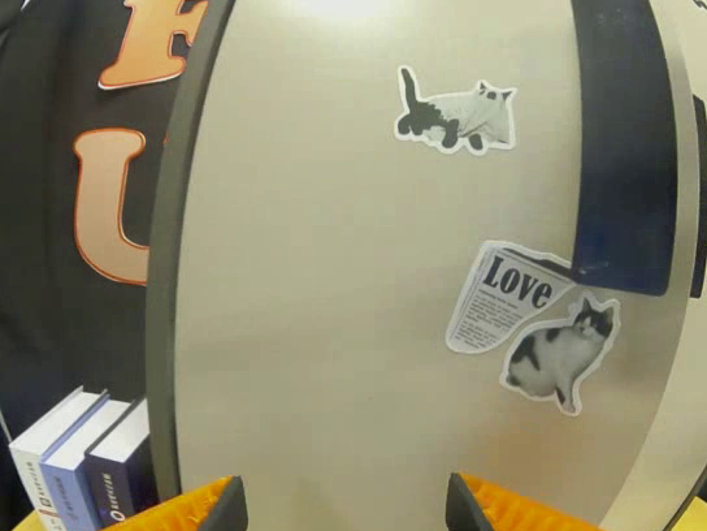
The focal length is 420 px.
For this image, determine the depth of point (59,151). A rough figure will do. 0.67 m
please estimate depth for point (24,164)
A rough figure will do. 0.63 m
Please determine how far apart point (59,151) and point (63,319) are. A rough figure will do. 0.39 m
